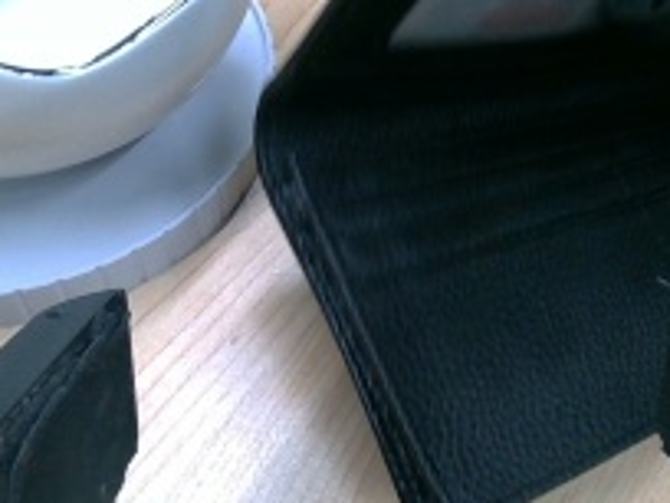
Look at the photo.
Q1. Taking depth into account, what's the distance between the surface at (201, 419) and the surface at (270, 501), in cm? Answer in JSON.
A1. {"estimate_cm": 2.7}

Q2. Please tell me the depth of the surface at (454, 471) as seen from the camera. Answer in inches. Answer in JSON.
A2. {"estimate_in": 5.6}

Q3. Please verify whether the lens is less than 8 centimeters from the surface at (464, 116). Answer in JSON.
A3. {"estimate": false}

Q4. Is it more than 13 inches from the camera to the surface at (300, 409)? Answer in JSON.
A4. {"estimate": false}

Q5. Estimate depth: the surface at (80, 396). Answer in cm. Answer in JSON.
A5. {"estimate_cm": 8.0}

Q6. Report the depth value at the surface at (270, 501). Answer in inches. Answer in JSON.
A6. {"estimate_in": 6.5}

